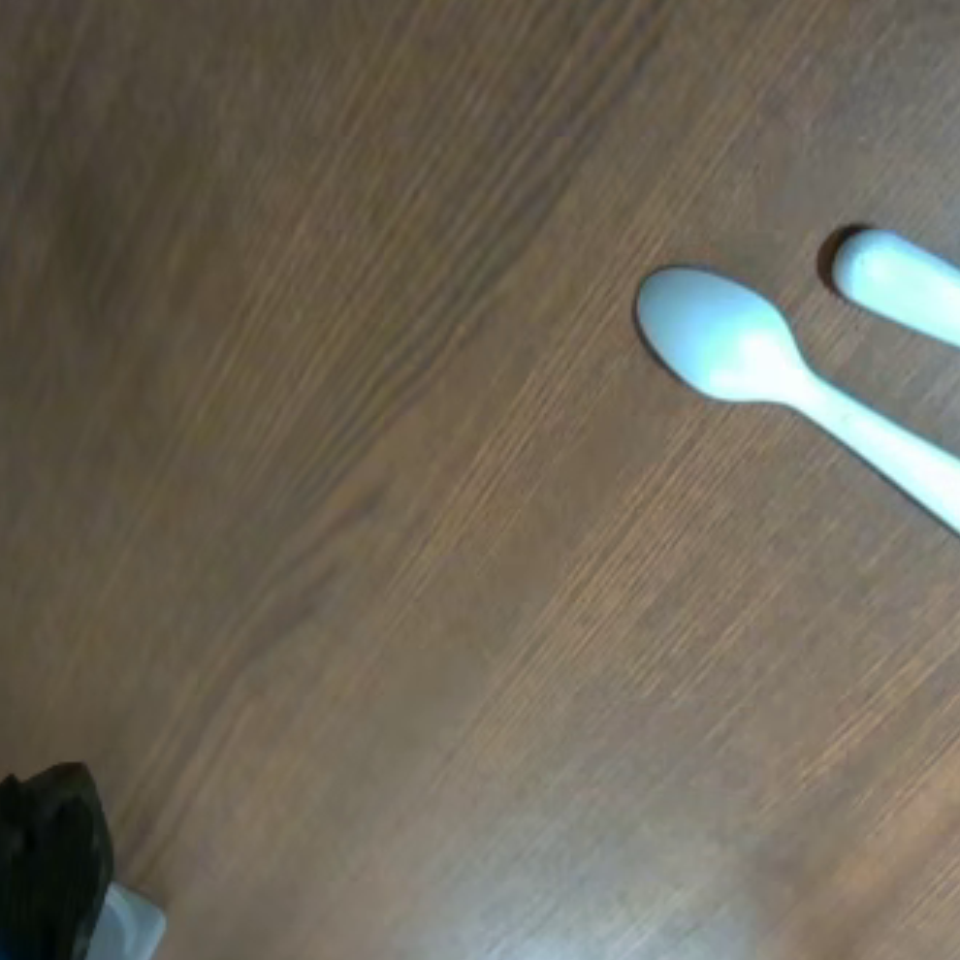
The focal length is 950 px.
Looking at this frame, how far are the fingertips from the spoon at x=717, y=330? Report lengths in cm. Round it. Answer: 21 cm
